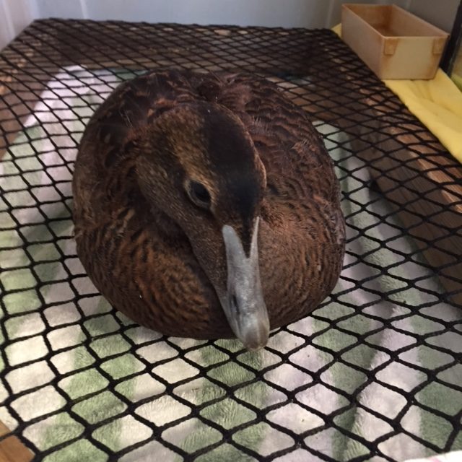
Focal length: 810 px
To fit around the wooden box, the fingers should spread 8.8cm.
